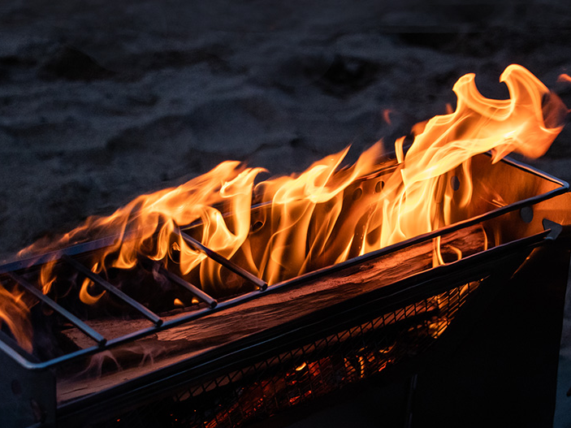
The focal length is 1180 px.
**Question:** Camera-to-metal rod at 114,290 range?
[A] 338.5 cm [B] 210.1 cm [C] 130.5 cm [D] 81.0 cm
**Answer:** D

**Question:** Along the viewing direction, how far away is the fire at 306,203?
[A] 198.0 cm [B] 95.0 cm
**Answer:** B

**Question:** Check whether point 490,334 lies at a greater depth than point 31,329.
[A] No [B] Yes
**Answer:** B

**Question:** What's the range from the camera to point 534,247?
[A] 55.8 cm [B] 33.8 cm [C] 92.1 cm [D] 20.5 cm
**Answer:** C

**Question:** So how far away from us is point 343,368 in this picture?
[A] 23.0 cm [B] 45.1 cm [C] 88.4 cm [D] 11.7 cm
**Answer:** C

**Question:** Now find how far the metal rod at 114,290 is from the fire at 306,203.
[A] 5.9 cm [B] 3.1 cm [C] 20.6 cm [D] 11.0 cm
**Answer:** C

